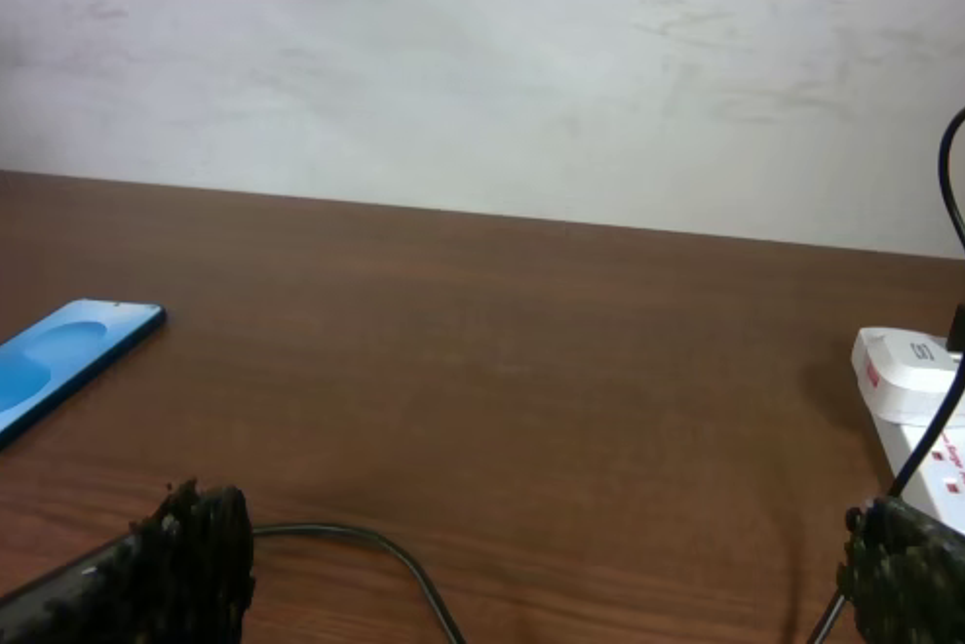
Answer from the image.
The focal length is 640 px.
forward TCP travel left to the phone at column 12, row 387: 237 mm
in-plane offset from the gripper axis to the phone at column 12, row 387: 323 mm left; 133 mm down
